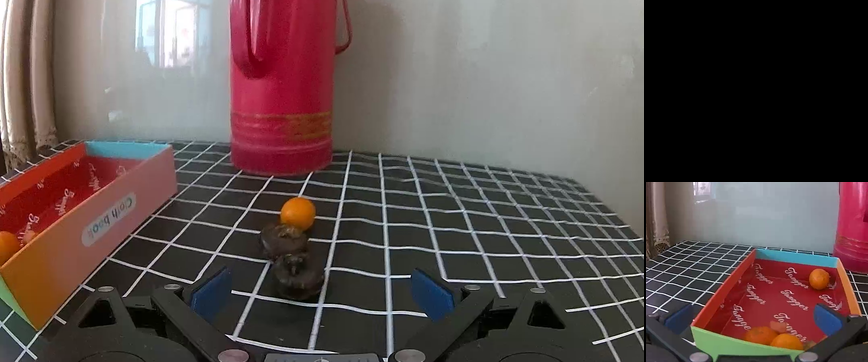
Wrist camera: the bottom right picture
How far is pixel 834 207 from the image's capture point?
19.68 inches

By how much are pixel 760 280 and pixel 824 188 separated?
0.35m

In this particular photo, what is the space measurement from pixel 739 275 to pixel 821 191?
0.39 m

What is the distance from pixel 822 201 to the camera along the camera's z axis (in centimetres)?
50.4

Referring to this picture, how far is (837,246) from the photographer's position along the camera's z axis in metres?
0.45

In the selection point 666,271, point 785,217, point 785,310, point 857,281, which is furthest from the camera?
point 785,217

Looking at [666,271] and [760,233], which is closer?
[666,271]

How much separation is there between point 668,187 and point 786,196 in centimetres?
46.1

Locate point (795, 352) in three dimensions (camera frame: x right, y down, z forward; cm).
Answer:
(3.1, 6.5, 13.7)

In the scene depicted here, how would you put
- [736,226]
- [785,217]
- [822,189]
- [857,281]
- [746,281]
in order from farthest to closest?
[736,226] → [785,217] → [822,189] → [857,281] → [746,281]

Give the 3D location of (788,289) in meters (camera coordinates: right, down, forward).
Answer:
(0.058, 0.033, 0.337)

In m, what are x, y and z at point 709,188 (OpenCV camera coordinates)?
(-0.165, -0.287, 0.578)

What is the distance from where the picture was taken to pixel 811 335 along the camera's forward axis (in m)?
0.23

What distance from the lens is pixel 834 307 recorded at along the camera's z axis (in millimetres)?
287

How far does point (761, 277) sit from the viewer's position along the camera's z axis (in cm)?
38.0

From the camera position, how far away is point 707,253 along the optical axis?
0.52 m

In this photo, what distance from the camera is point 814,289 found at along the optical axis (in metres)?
0.34

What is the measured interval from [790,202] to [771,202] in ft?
0.20

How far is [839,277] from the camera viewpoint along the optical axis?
30.3 centimetres

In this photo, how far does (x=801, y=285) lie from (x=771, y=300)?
78 mm

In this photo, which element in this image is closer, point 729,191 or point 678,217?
point 729,191

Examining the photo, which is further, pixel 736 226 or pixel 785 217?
pixel 736 226

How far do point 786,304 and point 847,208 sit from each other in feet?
0.91
